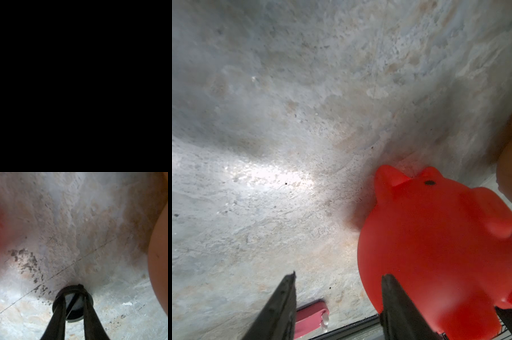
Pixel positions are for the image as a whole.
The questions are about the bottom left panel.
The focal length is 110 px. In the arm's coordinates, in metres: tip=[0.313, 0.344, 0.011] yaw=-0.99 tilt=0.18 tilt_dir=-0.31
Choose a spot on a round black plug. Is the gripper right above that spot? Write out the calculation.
Round black plug: at (71, 312)
Where the gripper would land: (72, 304)
Error right in the image ≈ -0.001 m
Error up in the image ≈ -0.009 m
Image right, in the arm's axes = (cos(yaw), sin(yaw)) = (cos(-0.99), sin(-0.99)) = (0.549, -0.836)
Image up, in the arm's axes = (-sin(yaw), cos(yaw)) = (0.836, 0.549)
Move = error right * image right + error up * image up = -0.001 * (0.549, -0.836) + (-0.009) * (0.836, 0.549) = (-0.008, -0.004) m
Target = tip + move = (0.313, 0.344) + (-0.008, -0.004) = (0.305, 0.340) m
Length of the move = sqrt((-0.008)^2 + (-0.004)^2) = 0.009 m
Lined up (within 0.02 m)? 0.009 < 0.02, so yes
